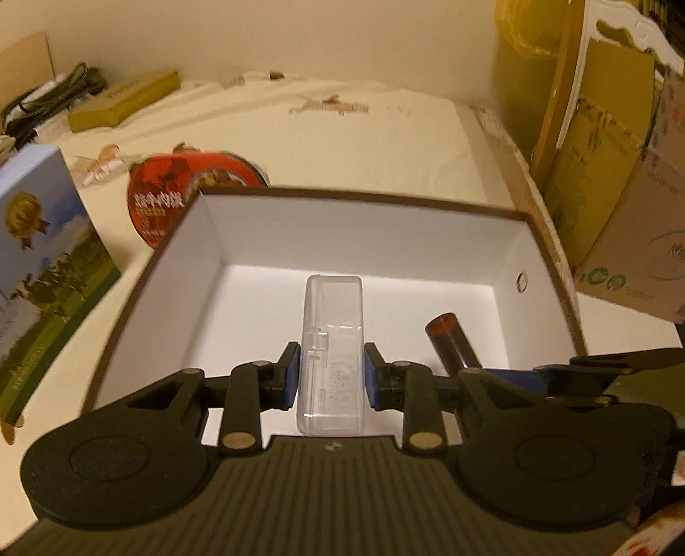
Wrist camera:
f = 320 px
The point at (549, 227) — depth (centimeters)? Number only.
43.0

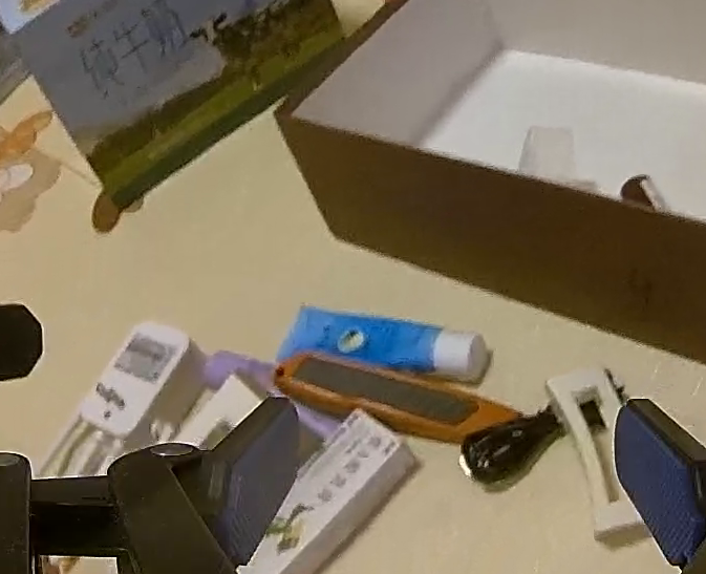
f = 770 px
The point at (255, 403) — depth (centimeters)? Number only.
43.2

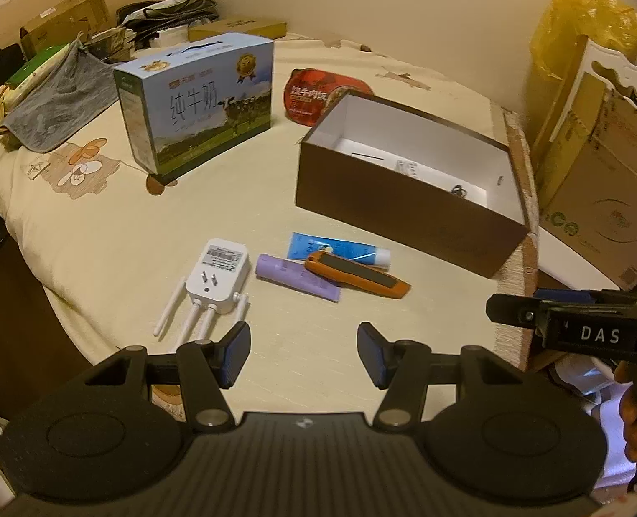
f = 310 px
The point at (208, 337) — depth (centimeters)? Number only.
33.6

